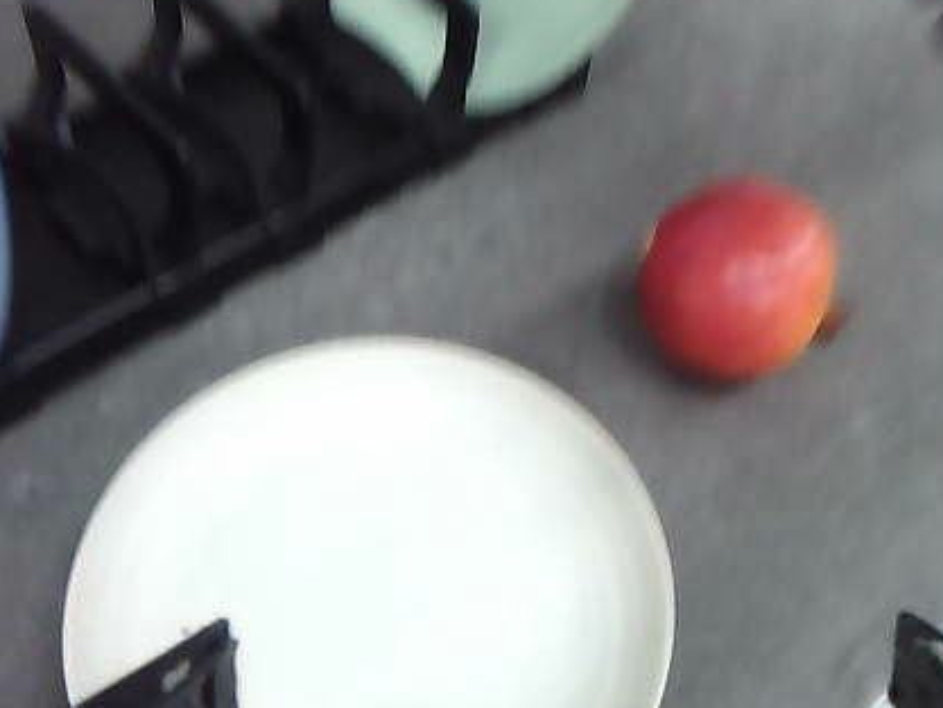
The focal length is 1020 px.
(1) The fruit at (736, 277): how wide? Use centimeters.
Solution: about 7.9 centimeters
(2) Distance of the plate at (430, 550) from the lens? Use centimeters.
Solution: about 38.5 centimeters
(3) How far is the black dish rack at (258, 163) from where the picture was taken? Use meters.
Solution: about 0.461 meters
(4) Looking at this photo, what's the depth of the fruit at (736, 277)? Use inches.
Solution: about 16.0 inches
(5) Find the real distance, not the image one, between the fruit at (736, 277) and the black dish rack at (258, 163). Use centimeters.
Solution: about 22.0 centimeters
